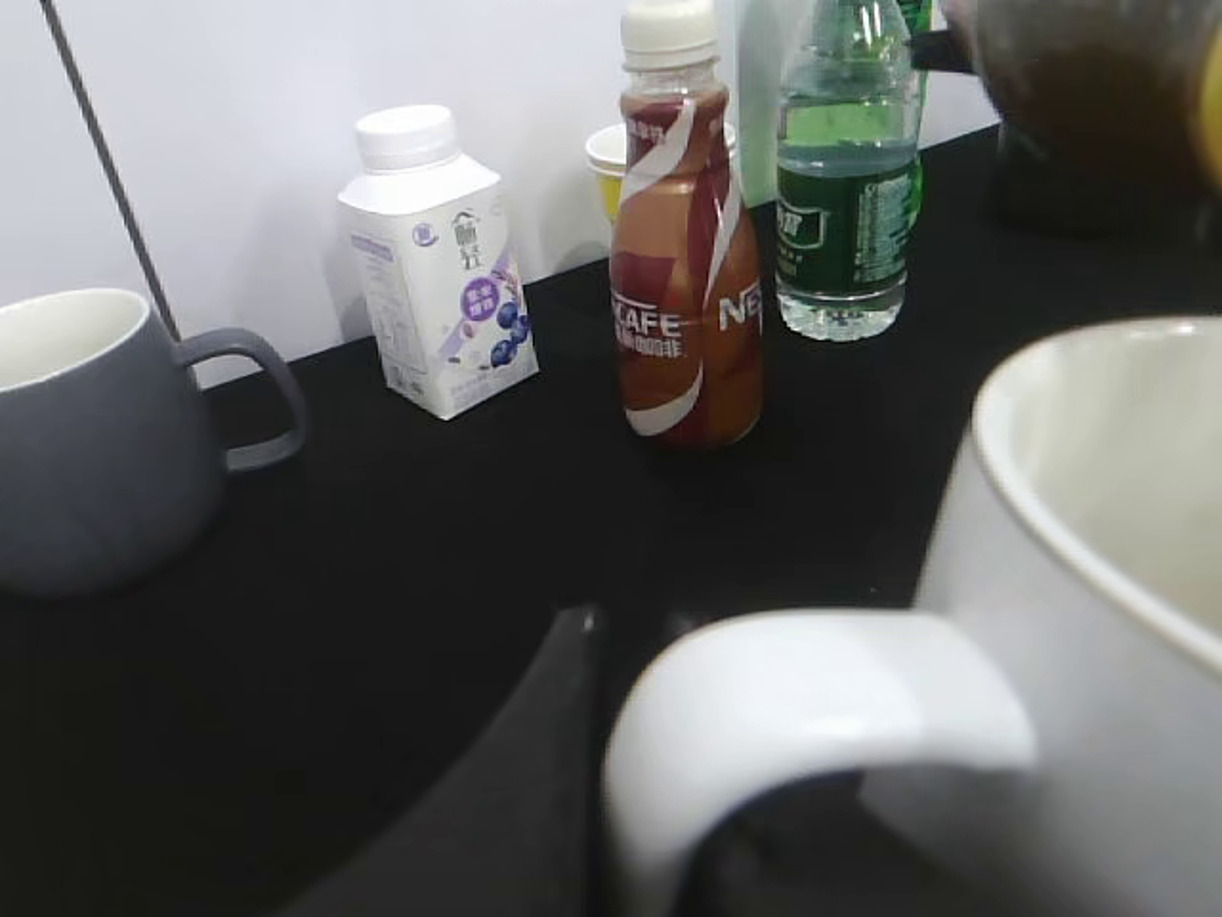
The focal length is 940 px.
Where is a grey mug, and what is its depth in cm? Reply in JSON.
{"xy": [117, 467], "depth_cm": 31.5}
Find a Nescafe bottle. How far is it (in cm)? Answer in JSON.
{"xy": [684, 258], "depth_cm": 32.9}
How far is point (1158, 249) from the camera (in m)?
0.467
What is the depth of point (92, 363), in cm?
30.4
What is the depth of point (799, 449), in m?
0.356
